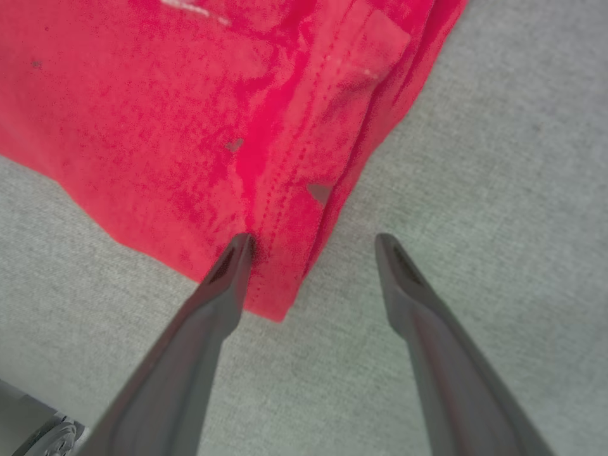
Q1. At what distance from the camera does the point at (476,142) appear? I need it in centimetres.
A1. approx. 10.5 cm

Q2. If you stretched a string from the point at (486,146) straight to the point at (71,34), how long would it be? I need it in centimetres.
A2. approx. 15.0 cm

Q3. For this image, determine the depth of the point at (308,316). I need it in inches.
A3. approx. 4.8 in

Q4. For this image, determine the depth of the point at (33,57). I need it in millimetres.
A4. approx. 108 mm

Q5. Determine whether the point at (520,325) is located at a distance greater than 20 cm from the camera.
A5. no

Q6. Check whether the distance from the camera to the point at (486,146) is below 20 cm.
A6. yes

